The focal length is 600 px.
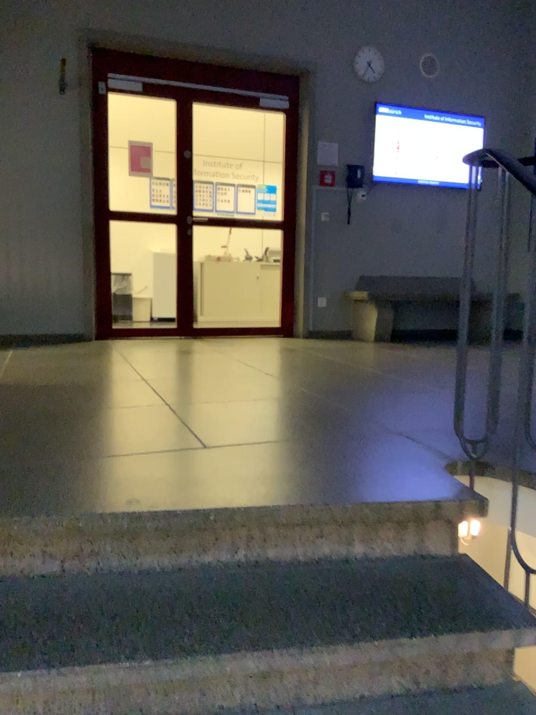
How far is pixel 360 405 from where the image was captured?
2.68 m

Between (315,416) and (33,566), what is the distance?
1.29 m

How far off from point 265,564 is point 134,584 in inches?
12.7

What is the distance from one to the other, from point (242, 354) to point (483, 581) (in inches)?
123

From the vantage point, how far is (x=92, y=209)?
194 inches

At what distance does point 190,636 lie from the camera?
1219 mm

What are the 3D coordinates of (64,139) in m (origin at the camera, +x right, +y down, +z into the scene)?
(-1.60, -1.66, 4.73)

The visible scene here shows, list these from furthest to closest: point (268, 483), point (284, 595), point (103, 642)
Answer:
1. point (268, 483)
2. point (284, 595)
3. point (103, 642)

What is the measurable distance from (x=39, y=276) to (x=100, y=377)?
188 cm

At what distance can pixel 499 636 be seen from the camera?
1282 millimetres

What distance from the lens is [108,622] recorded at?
1.26 metres

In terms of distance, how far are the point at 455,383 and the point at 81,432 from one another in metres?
1.30

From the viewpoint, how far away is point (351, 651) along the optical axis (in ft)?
4.00

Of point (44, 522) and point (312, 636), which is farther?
point (44, 522)

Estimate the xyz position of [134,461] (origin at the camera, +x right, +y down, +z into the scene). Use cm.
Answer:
(-40, 34, 180)

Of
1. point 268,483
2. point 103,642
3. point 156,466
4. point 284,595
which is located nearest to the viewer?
point 103,642

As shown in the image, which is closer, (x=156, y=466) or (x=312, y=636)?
(x=312, y=636)

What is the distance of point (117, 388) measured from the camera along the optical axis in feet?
9.79

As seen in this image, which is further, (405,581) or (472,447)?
(472,447)

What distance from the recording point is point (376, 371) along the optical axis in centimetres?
364

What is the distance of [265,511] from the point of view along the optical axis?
148 centimetres

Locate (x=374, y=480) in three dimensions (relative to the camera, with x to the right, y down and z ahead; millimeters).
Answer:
(300, 365, 1671)

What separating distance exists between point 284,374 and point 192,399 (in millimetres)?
905
